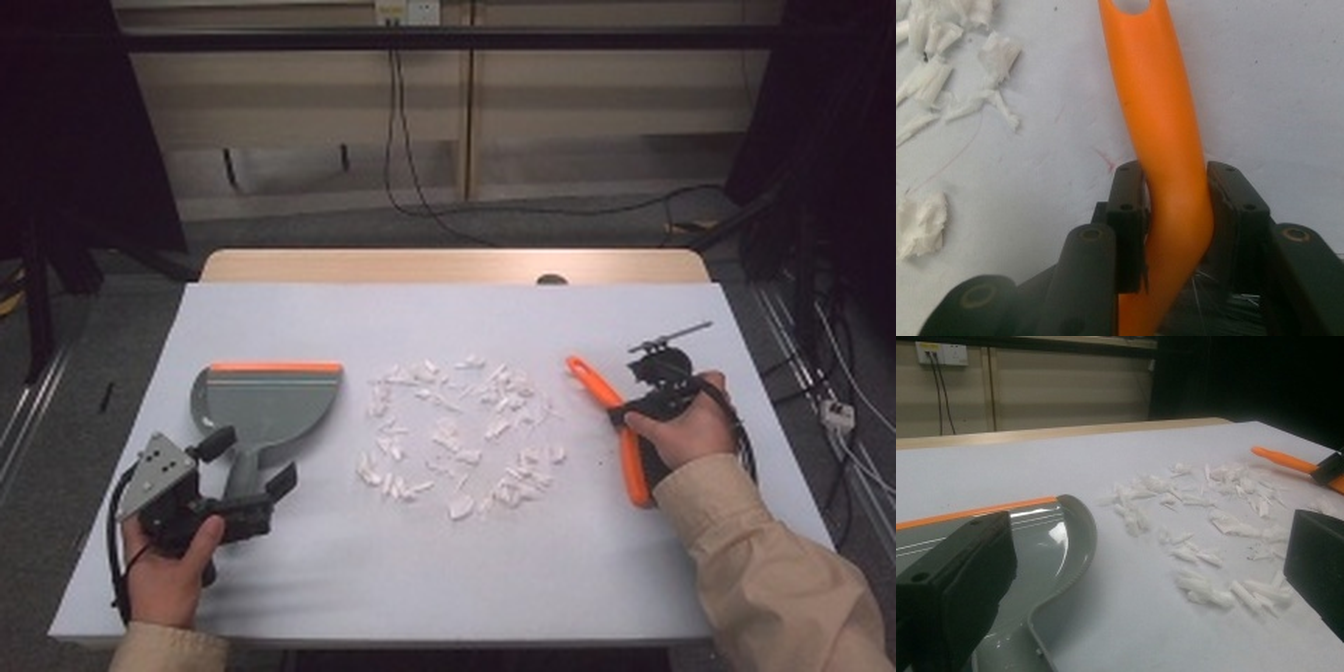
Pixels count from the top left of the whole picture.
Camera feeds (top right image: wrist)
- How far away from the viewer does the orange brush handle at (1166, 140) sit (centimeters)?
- around 8.2 centimeters
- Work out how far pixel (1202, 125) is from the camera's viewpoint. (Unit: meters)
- around 0.117 meters
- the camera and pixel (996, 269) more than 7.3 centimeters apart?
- yep
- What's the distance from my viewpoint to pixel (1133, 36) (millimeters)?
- around 86 millimeters
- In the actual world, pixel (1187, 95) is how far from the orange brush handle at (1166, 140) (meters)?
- around 0.016 meters
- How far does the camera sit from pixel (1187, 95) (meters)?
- around 0.087 meters
